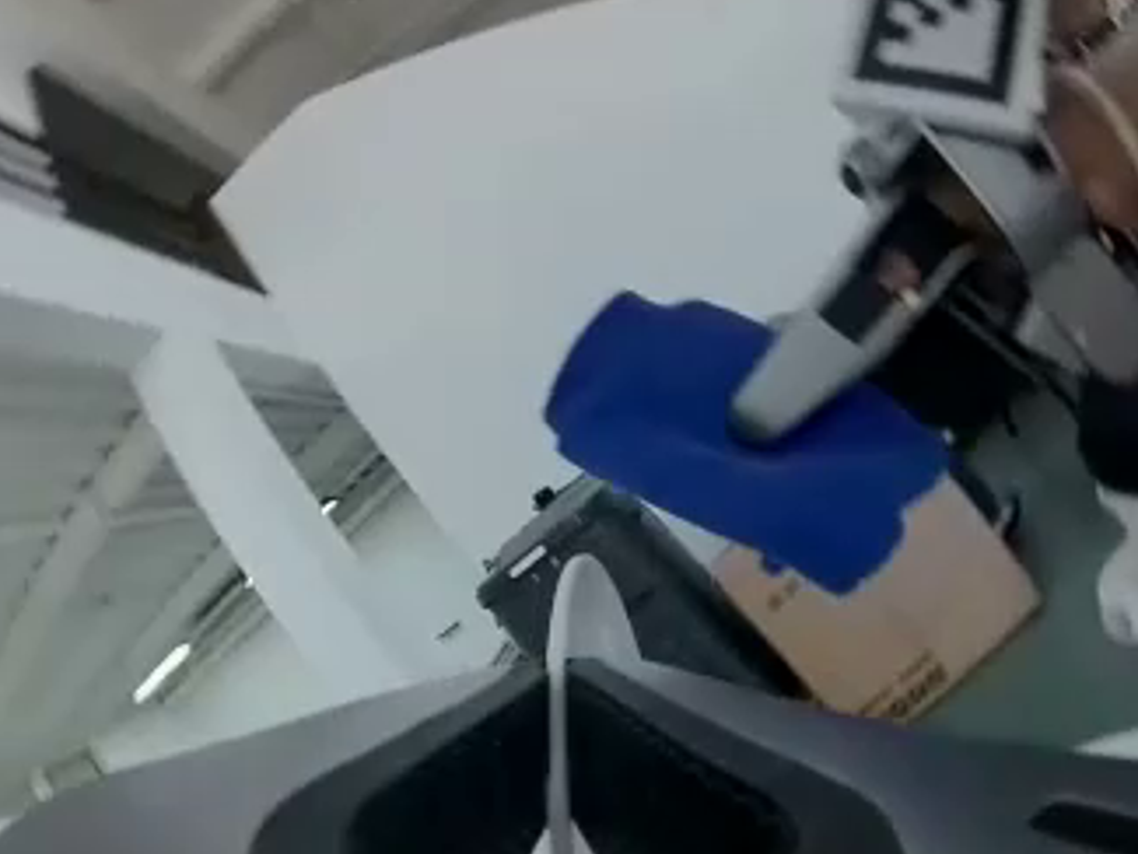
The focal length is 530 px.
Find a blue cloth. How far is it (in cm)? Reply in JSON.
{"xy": [646, 383], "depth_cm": 20.9}
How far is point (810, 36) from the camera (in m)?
2.28
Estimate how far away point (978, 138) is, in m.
0.12
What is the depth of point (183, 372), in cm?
155.6
